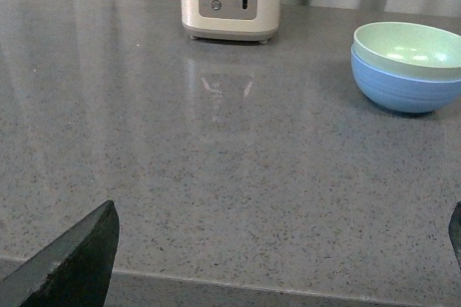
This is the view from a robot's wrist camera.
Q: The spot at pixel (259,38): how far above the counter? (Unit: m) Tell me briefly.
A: The spot at pixel (259,38) is 0.015 metres above the counter.
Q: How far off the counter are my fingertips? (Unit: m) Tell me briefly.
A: The fingertips are 0.147 metres off the counter.
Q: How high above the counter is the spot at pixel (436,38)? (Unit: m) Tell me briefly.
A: Relative to the counter, the height of the spot at pixel (436,38) is 0.062 metres.
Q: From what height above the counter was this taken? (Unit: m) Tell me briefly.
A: The lens's height over the counter is 0.219 metres.
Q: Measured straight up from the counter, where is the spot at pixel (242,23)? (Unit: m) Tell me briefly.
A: Relative to the counter, the height of the spot at pixel (242,23) is 0.038 metres.
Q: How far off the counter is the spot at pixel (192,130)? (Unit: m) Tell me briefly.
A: The spot at pixel (192,130) is 0.000 metres above the counter.
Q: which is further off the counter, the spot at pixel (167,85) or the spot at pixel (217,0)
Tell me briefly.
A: The one that's higher is the spot at pixel (217,0).
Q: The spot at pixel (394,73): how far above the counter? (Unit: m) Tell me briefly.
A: Measured up from the counter, the spot at pixel (394,73) is at 0.057 metres.
